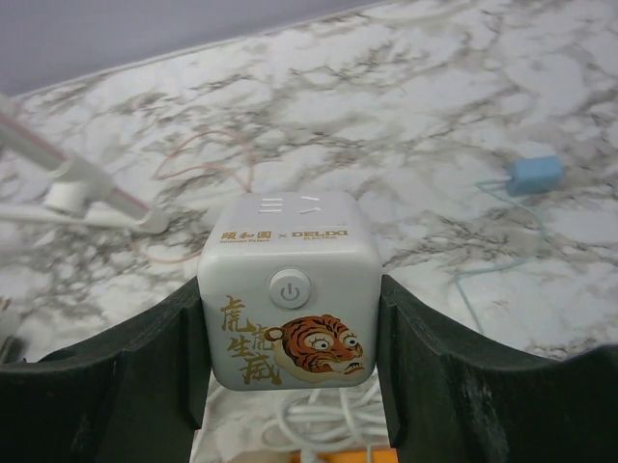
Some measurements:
In the real scene, the point at [89, 127] and the white tiger-printed cube at [286, 289] are separated by twenty-five inches, point to point.
In camera coordinates, the white tiger-printed cube at [286, 289] has a depth of four inches.
The depth gap between the point at [249, 403] and the farther point at [202, 231] is three inches.
